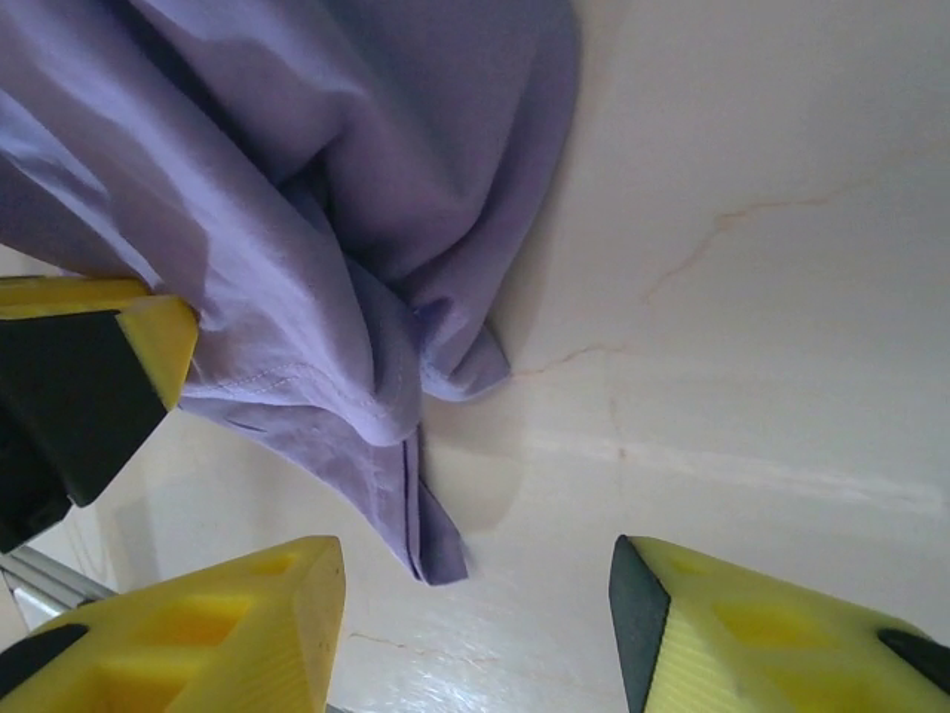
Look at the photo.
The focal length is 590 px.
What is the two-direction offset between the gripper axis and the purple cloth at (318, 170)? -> 4.3 centimetres left and 4.7 centimetres up
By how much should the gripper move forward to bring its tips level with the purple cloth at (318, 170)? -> About 8.9 centimetres
